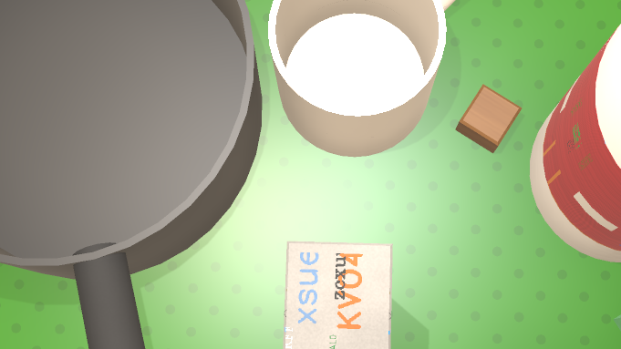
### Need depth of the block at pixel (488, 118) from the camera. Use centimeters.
About 57.4 cm.

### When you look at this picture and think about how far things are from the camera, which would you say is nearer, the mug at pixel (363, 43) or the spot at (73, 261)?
The spot at (73, 261).

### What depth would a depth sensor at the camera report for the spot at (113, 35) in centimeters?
About 60.3 cm.

